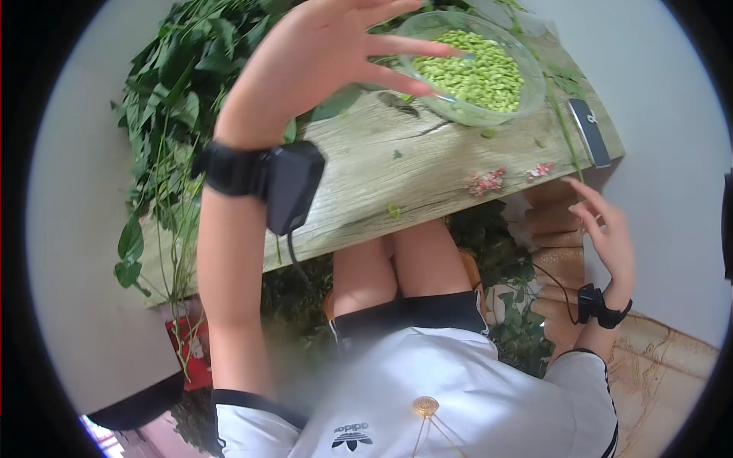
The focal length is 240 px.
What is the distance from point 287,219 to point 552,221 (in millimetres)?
981

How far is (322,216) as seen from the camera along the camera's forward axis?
1.010 ft

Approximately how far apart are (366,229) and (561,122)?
1.253 feet

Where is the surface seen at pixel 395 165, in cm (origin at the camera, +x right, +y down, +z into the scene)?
(1.7, -8.4, 31.0)

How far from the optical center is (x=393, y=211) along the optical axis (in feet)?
0.99

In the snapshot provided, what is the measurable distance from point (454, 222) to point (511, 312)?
21.54 inches

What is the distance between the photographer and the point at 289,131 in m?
0.30

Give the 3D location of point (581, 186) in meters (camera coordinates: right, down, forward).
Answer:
(0.264, -0.054, 0.225)

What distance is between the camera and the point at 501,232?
1.02m

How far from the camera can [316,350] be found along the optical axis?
887 millimetres

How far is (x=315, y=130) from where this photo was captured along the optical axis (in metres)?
0.32

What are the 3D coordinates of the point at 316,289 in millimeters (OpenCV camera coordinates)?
(-284, 264, 946)

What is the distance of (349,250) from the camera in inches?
18.81

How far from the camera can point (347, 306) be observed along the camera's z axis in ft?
1.62

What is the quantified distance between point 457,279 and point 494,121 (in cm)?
32.9

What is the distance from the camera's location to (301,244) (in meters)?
0.31
